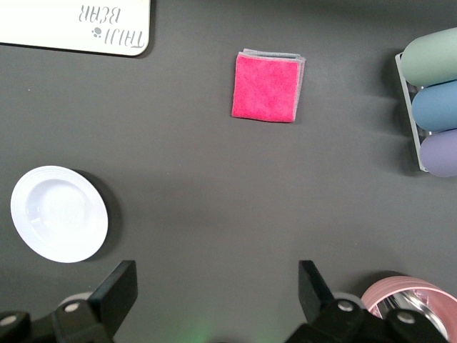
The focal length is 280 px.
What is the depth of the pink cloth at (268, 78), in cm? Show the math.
Physical size: about 12.3 cm
Edges: (264, 121), (271, 53)
Size in the image = sqrt((271 - 264)^2 + (121 - 53)^2) = 68 px
Distance from the camera = focal length * physical size / size in the image = 280 * 12.3 / 68 = 50.6 cm
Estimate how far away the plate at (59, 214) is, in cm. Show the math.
Physical size: about 22.1 cm
Edges: (22, 177), (96, 251)
Size in the image = sqrt((96 - 22)^2 + (251 - 177)^2) = 105 px
Distance from the camera = focal length * physical size / size in the image = 280 * 22.1 / 105 = 58.9 cm
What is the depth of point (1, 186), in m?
0.630
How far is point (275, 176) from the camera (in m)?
0.558
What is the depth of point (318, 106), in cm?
52.1
